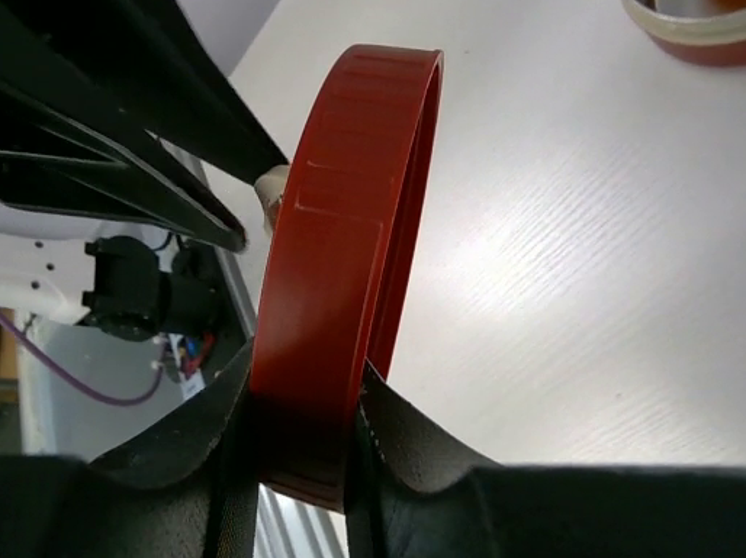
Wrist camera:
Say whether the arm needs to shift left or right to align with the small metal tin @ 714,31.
Hmm, right.
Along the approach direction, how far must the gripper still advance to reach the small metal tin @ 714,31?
About 17.5 centimeters along the axis.
